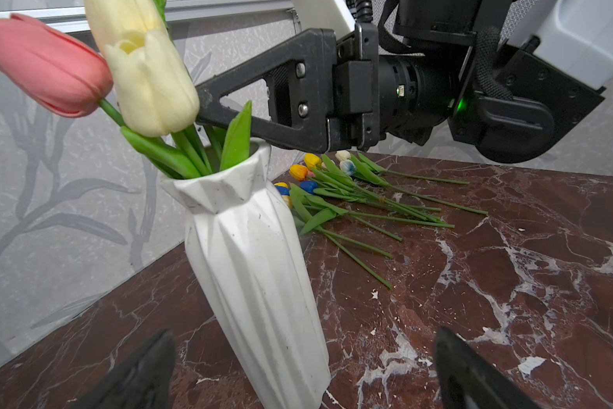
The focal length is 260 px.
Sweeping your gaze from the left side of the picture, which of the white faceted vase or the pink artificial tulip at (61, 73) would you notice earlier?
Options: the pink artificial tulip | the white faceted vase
the pink artificial tulip
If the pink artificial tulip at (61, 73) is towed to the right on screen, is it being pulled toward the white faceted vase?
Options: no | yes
yes
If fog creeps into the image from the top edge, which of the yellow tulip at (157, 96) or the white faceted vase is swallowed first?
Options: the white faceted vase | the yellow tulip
the yellow tulip
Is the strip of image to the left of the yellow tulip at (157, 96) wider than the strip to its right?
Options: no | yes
no
